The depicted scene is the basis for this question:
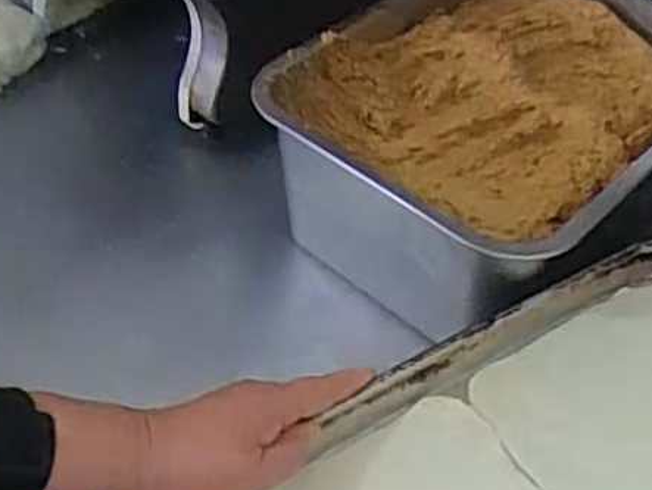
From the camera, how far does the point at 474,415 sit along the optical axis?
53.2 cm

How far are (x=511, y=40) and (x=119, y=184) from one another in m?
0.37

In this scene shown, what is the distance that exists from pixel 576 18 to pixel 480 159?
17.3 centimetres

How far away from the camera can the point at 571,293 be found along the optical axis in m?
0.58

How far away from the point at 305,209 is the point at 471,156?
0.454 feet

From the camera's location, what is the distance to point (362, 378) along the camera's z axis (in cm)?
52.0

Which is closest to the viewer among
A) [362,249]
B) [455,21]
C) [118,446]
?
[118,446]

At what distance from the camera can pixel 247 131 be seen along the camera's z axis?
77.9 cm

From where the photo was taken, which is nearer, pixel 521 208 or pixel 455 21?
pixel 521 208

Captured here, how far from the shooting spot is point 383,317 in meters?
0.67

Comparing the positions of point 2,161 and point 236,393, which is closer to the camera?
point 236,393

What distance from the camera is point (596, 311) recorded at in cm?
60.0

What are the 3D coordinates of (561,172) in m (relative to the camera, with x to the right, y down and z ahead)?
(0.173, -0.053, 0.649)

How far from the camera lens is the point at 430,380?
54.1cm

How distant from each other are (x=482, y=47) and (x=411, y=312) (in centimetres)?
22.8

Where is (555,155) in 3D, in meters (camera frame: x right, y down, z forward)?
(0.175, -0.068, 0.674)

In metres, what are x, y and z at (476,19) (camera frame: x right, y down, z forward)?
(0.128, -0.193, 0.754)

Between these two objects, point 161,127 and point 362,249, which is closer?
point 362,249

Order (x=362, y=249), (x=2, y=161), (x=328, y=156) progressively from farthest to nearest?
1. (x=2, y=161)
2. (x=362, y=249)
3. (x=328, y=156)

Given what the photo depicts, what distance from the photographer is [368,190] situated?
0.58m

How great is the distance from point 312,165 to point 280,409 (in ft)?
0.62

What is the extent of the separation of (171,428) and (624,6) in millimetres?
538

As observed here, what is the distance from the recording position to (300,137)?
23.18 inches
